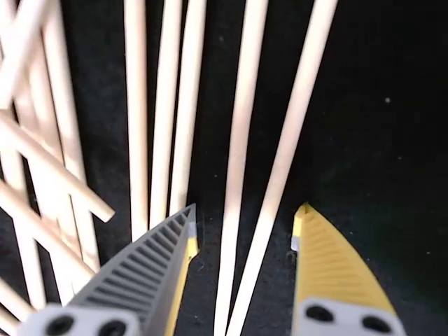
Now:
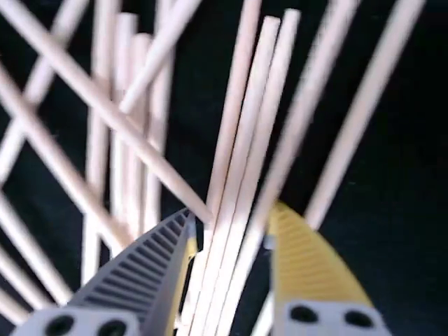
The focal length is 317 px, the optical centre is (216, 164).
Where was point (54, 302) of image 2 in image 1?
hidden
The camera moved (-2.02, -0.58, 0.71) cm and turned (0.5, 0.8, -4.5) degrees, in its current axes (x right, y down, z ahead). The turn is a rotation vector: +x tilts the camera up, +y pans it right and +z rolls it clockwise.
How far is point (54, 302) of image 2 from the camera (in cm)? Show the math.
Same point in image 1: hidden, so can't triangulate
Estimated depth ≈ 14.0 cm
